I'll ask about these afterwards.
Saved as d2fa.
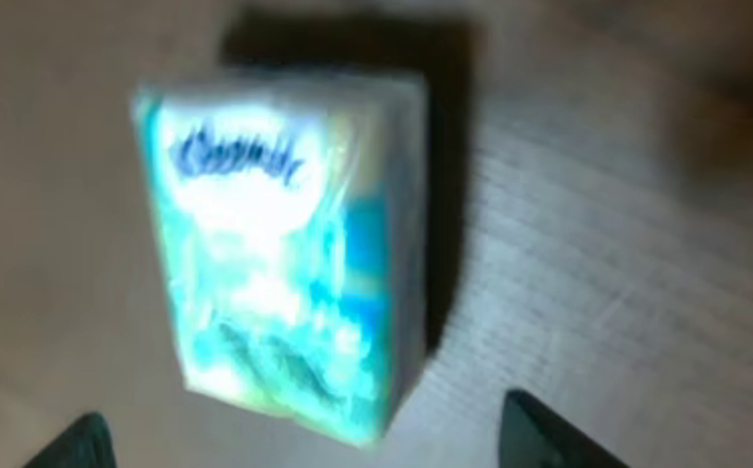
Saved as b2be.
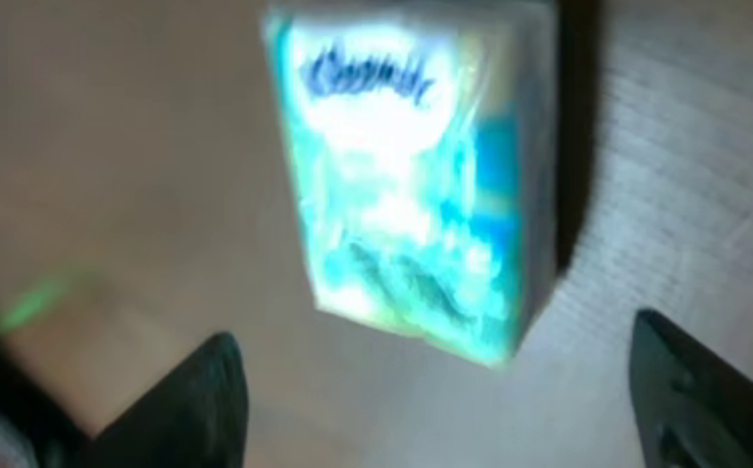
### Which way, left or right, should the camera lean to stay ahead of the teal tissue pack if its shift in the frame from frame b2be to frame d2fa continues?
Left

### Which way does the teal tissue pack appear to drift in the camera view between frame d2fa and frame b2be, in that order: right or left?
Right

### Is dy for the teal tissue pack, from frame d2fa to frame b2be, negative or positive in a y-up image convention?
Positive

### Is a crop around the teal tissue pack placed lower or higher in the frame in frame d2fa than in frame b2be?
Lower

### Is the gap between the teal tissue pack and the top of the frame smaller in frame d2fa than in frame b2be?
No

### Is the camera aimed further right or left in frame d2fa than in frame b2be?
Right

